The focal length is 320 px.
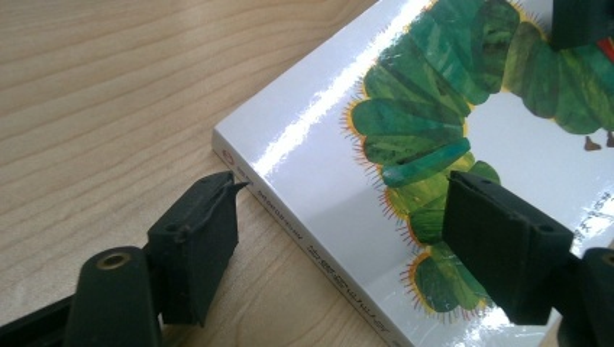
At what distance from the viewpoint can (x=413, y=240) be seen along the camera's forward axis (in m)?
0.100

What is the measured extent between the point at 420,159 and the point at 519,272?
0.051 metres

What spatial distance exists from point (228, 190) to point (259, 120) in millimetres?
27

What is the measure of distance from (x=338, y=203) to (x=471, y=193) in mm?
37

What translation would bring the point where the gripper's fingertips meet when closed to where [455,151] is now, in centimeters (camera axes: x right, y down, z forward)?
(4.6, -1.6, 0.5)

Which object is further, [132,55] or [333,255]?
[132,55]

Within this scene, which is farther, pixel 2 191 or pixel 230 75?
pixel 230 75

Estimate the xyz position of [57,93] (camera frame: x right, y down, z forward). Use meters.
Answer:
(-0.094, -0.030, 0.116)

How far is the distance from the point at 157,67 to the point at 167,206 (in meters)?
0.064

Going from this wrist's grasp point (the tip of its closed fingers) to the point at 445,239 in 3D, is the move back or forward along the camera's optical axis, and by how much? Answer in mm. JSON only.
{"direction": "back", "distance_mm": 18}

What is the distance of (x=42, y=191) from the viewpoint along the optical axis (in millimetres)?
101

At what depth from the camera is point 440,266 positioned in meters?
0.099

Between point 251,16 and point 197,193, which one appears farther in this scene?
point 251,16

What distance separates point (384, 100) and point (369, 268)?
0.061 metres

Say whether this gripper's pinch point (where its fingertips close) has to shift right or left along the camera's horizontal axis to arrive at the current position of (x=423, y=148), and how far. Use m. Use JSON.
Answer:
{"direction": "right", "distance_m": 0.032}

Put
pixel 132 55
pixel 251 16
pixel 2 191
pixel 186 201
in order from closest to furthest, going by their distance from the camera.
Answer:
1. pixel 186 201
2. pixel 2 191
3. pixel 132 55
4. pixel 251 16

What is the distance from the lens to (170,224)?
0.220 feet

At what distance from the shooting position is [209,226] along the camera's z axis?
75 mm

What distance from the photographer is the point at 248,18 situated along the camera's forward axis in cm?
16.4

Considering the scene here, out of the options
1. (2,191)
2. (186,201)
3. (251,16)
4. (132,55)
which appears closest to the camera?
(186,201)

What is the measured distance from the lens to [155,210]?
109 millimetres

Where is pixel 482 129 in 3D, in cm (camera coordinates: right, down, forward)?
(7.2, -1.8, 12.9)

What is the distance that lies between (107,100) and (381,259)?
117mm

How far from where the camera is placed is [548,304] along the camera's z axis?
0.066m

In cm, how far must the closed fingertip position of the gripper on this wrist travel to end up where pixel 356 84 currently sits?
4.1

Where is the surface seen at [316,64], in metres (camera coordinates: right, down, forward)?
(0.003, -0.040, 0.115)

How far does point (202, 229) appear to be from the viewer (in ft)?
0.232
